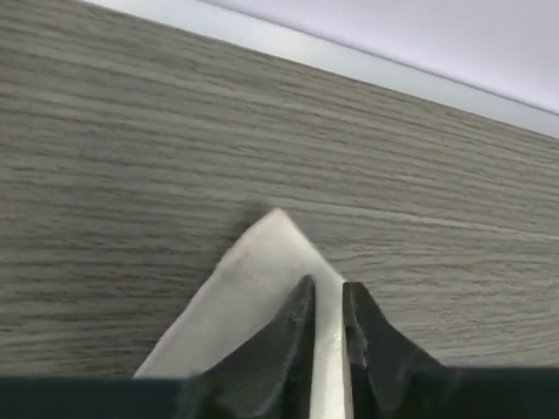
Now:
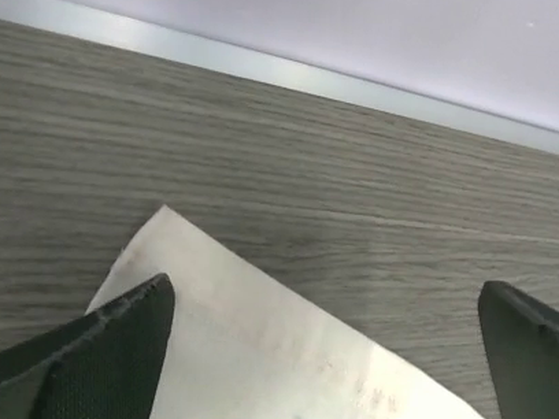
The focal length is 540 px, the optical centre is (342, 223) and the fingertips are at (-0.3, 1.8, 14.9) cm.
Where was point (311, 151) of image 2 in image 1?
[345, 141]
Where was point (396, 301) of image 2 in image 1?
[430, 307]
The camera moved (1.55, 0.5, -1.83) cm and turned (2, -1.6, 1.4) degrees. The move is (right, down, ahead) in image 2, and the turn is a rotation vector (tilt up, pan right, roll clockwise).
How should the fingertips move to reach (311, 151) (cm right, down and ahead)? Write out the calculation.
Same point in image 1: (345, 141)
Lens distortion: small
Corrected for the turn = (345, 141) rotated by (-2, 1.6, -1.4) degrees = (358, 160)
Disparity in x = 358 - 311 = 47 px
Pixels from centre = 358 - 342 = 16 px
Depth = (focal length * move right - pixels from centre * move ahead) / disparity = (540 * 1.55 - 16 * (-1.83)) / 47 = (837 - (-29.28)) / 47 = 866.28 / 47 = 18.4 cm
Right of the camera = (x - centre x) * depth / focal length = (311 - 342) * 18.4 / 540 = -1.1 cm
Down from the camera = (y - centre y) * depth / focal length = (151 - 223) * 18.4 / 540 = -2.5 cm
From the fingertips = (right, down, depth) - fingertips = (-1.1, -2.5, 18.4) - (-0.3, 1.8, 14.9) = (-0.8, -4.3, 3.5) cm
Between the fingers? no
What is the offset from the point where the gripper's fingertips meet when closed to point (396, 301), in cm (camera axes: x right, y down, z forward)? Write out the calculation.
Same point in image 1: (430, 307)
Lens distortion: small
Corrected for the turn = (430, 307) rotated by (-2, 1.6, -1.4) degrees = (448, 325)
Disparity in x = 448 - 396 = 52 px
Pixels from centre = 448 - 342 = 106 px
Depth = (focal length * move right - pixels from centre * move ahead) / disparity = (540 * 1.55 - 106 * (-1.83)) / 52 = (837 - (-193.98)) / 52 = 1030.98 / 52 = 19.8 cm
Right of the camera = (x - centre x) * depth / focal length = (396 - 342) * 19.8 / 540 = 2.0 cm
Down from the camera = (y - centre y) * depth / focal length = (301 - 223) * 19.8 / 540 = 2.9 cm
From the fingertips = (right, down, depth) - fingertips = (2.0, 2.9, 19.8) - (-0.3, 1.8, 14.9) = (2.3, 1.1, 4.9) cm
Between the fingers? no
